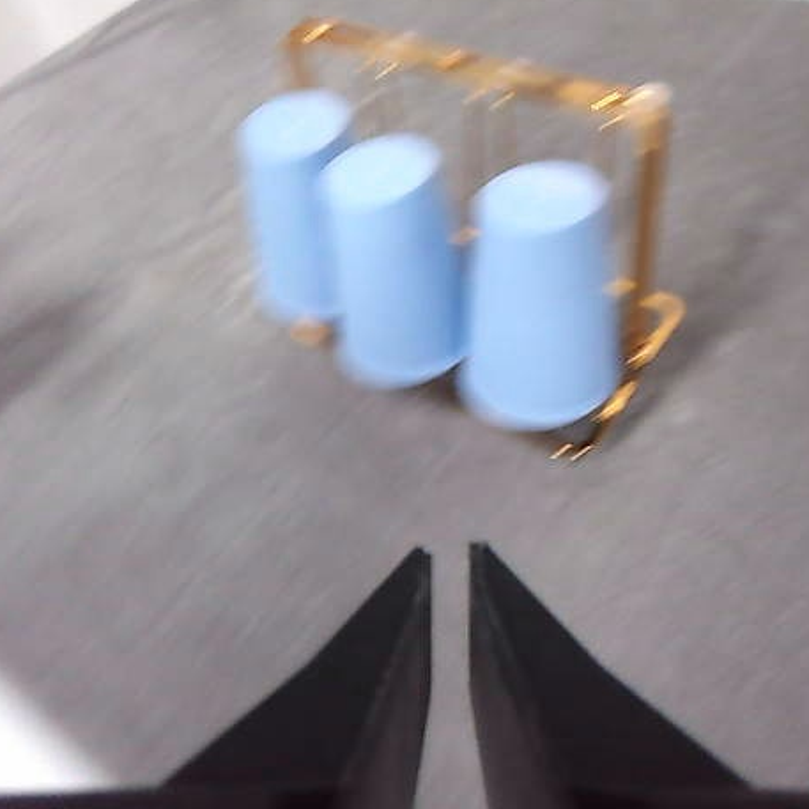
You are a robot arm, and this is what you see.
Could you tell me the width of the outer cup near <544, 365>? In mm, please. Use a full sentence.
The outer cup near <544, 365> is approximately 65 millimeters in width.

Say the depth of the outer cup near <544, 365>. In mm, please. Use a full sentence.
The outer cup near <544, 365> has a depth from the camera of 373 millimeters.

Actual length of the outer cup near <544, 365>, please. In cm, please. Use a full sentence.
End to end, the outer cup near <544, 365> spans about 12.7 centimeters.

